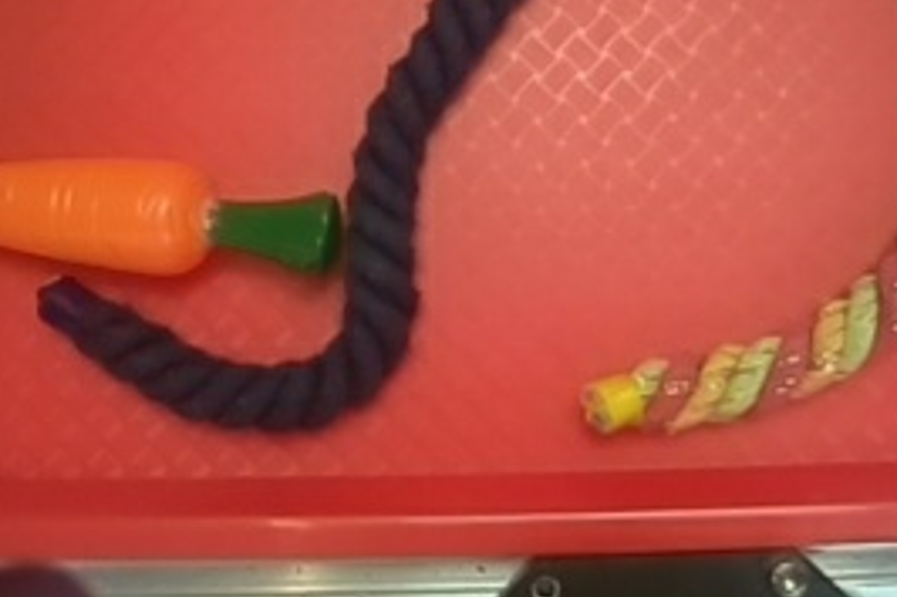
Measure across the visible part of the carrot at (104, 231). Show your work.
Actual span ≈ 2.7 cm
Edges: (104, 160), (104, 271)
Span in the image = 271 - 160 = 111 px
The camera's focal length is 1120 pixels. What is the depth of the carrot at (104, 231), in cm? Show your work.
Distance = focal length * actual span / span in the image = 1120 * 2.7 / 111 = 27.2 cm
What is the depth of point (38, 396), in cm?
27.4
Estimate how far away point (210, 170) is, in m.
0.28
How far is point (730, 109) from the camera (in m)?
0.28
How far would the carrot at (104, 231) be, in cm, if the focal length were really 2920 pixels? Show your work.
Distance = focal length * actual span / span in the image = 2920 * 2.7 / 111 = 71.0 cm
